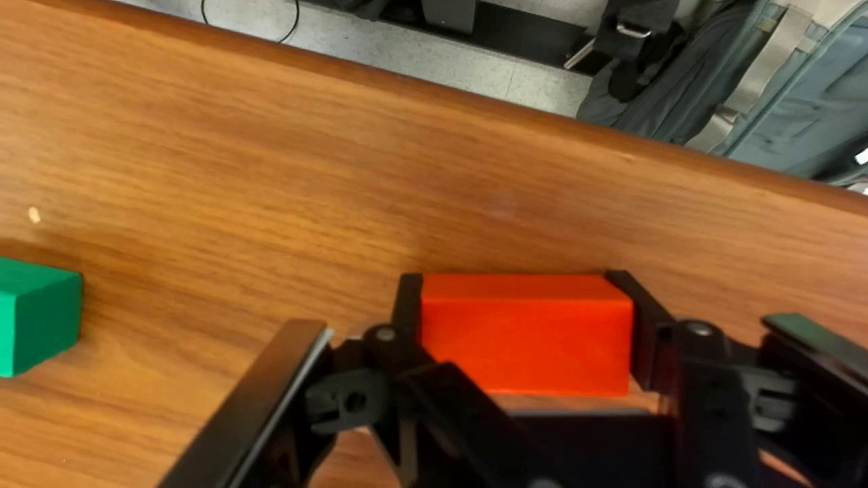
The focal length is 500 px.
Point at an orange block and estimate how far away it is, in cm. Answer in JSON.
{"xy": [529, 346], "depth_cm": 14.6}
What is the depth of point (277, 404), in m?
0.094
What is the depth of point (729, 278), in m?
0.169
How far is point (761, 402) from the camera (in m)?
0.114
